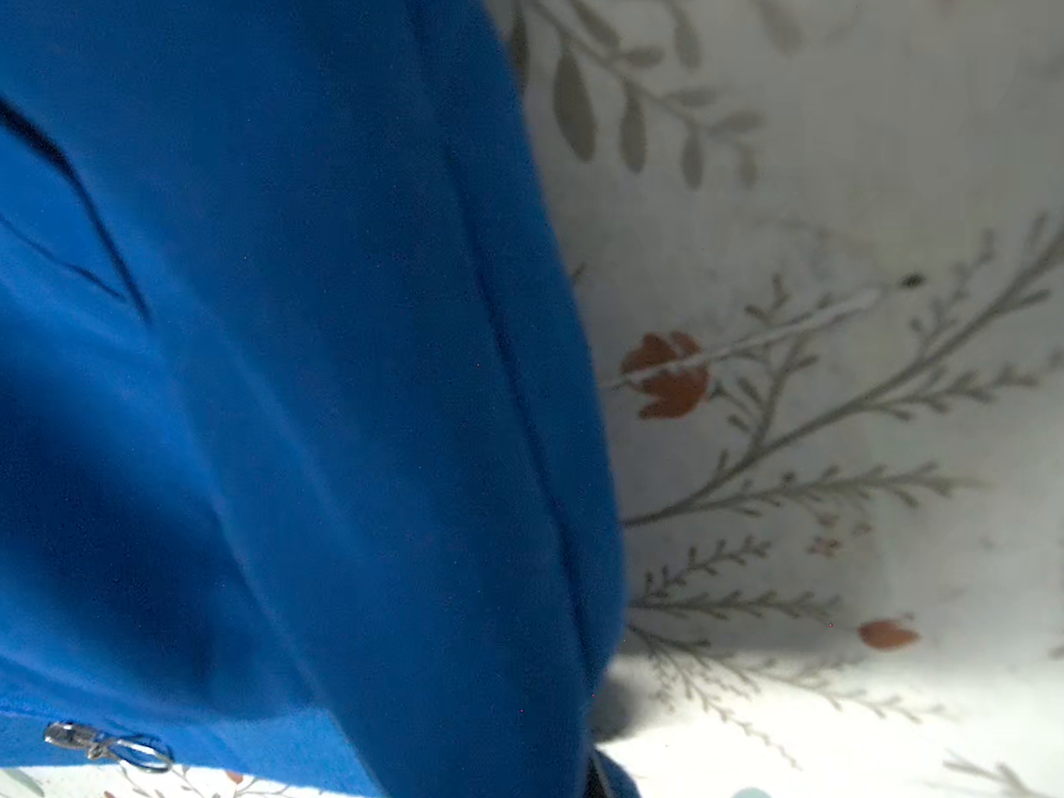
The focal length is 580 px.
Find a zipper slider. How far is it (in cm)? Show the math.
Pixel: (145, 753)
Opposite edges: (44, 733), (174, 759)
Apparent size = √((174 − 44)² + (759 − 733)²) = 133 px
Real size ≈ 3.5 cm
Distance from the camera = focal length × real size / apparent size = 580 × 3.5 / 133 = 15.3 cm
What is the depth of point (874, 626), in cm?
8.5
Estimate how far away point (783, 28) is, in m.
0.060
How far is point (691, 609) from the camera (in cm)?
9.4
